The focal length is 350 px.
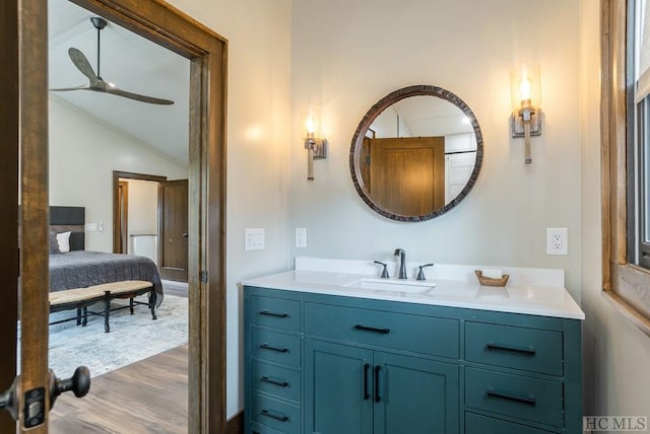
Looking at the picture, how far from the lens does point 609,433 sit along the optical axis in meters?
1.30

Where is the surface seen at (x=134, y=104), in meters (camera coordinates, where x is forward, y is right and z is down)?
(5.03, -2.70, -1.59)

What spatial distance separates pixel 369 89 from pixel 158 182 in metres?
5.60

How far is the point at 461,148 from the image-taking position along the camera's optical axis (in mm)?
1989

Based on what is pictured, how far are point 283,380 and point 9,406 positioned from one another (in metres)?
1.43

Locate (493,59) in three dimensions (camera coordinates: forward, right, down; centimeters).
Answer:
(192, 91, -86)

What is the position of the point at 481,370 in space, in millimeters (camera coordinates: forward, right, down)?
(1395, 617, 605)

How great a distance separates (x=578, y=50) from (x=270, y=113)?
1690 mm

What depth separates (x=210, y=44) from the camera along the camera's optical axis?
180 centimetres

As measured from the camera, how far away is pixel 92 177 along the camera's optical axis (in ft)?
18.1

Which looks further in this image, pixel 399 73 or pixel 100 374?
pixel 100 374

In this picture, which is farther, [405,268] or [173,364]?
[173,364]

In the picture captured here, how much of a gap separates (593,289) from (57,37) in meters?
4.80

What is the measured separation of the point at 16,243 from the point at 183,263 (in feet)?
21.1

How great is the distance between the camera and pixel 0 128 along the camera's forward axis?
26.4 inches

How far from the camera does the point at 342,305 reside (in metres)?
1.67

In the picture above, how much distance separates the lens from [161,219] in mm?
6984

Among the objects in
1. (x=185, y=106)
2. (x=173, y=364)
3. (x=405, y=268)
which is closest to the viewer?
(x=405, y=268)

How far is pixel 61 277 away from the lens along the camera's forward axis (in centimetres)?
392

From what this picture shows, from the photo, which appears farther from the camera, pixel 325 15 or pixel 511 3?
pixel 325 15

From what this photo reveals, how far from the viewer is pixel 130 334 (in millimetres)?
3801

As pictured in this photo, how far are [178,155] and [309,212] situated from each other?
5.07m

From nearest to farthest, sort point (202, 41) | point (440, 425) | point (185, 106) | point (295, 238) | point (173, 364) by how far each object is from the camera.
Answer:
1. point (440, 425)
2. point (202, 41)
3. point (295, 238)
4. point (173, 364)
5. point (185, 106)
